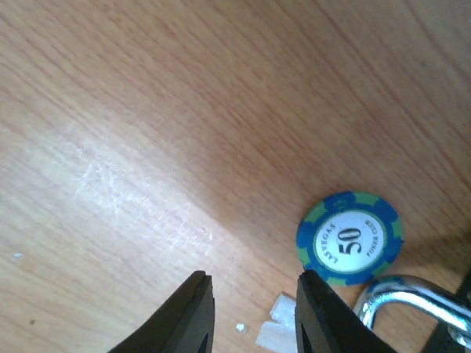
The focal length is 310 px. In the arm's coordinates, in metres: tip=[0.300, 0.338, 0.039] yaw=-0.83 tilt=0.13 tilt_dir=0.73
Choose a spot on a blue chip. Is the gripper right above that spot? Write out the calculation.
Blue chip: pixel (349, 235)
Going straight down, the gripper lands at: (254, 245)
Gap right in the image ~ 0.035 m
Gap up in the image ~ 0.006 m
Image right, in the arm's axes = (cos(yaw), sin(yaw)) = (cos(-0.83), sin(-0.83)) = (0.675, -0.738)
Image up, in the arm's axes = (-sin(yaw), cos(yaw)) = (0.738, 0.675)
Move = gap right * image right + gap up * image up = 0.035 * (0.675, -0.738) + 0.006 * (0.738, 0.675) = (0.028, -0.022) m
Goal = tip + move = (0.300, 0.338) + (0.028, -0.022) = (0.328, 0.316) m
Distance to move = sqrt(0.028**2 + (-0.022)**2) = 0.036 m
Lined up (within 0.02 m)? 0.036 >= 0.02, so no
